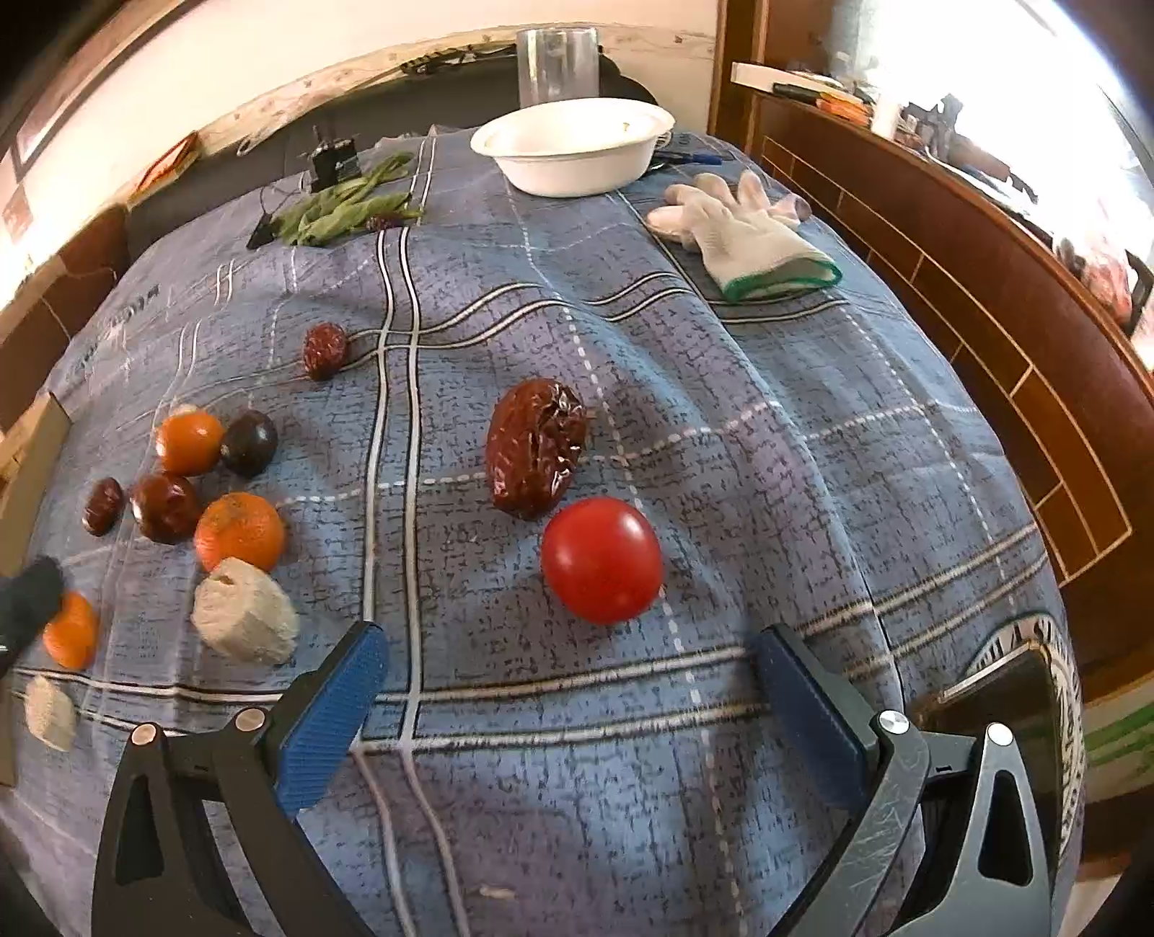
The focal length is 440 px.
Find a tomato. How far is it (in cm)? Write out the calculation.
Location: (602, 561)
Edges: (573, 503), (630, 618)
Span in the image = sqrt((630 - 573)^2 + (618 - 503)^2) = 128 px
True span ≈ 3.1 cm
Distance from the camera = focal length * true span / span in the image = 440 * 3.1 / 128 = 10.7 cm
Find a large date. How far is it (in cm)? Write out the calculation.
Location: (536, 447)
Edges: (486, 433), (579, 459)
Span in the image = sqrt((579 - 486)^2 + (459 - 433)^2) = 97 px
True span ≈ 2.9 cm
Distance from the camera = focal length * true span / span in the image = 440 * 2.9 / 97 = 13.2 cm
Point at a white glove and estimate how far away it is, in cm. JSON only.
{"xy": [743, 231], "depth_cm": 19.2}
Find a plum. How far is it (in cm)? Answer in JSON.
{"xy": [249, 444], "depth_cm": 13.6}
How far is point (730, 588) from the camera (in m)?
0.113
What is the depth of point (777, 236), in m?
0.182
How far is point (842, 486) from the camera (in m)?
0.132
